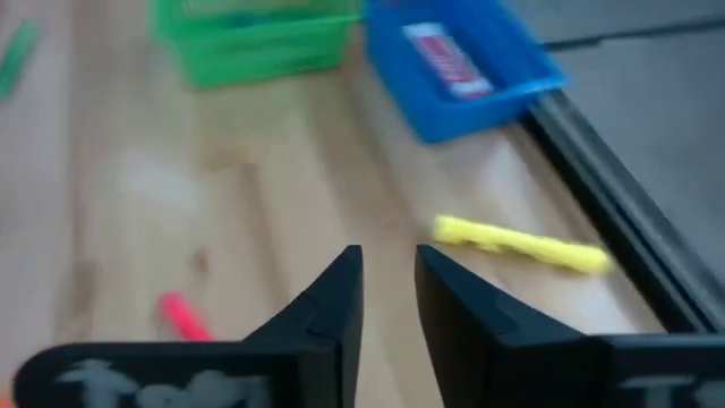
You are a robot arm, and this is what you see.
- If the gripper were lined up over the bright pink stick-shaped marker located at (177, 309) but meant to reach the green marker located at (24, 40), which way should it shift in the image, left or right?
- Left.
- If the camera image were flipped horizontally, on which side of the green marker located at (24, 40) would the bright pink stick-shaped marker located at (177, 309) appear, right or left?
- Left.
